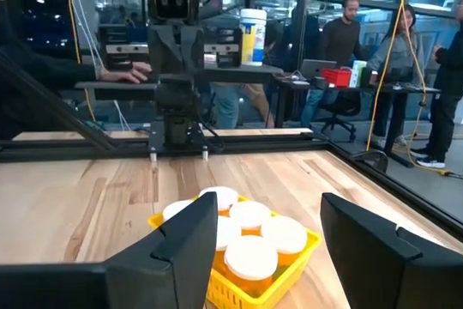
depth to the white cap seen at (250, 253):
24 cm
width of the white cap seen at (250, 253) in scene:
5 cm
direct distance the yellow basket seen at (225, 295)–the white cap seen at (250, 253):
4 cm
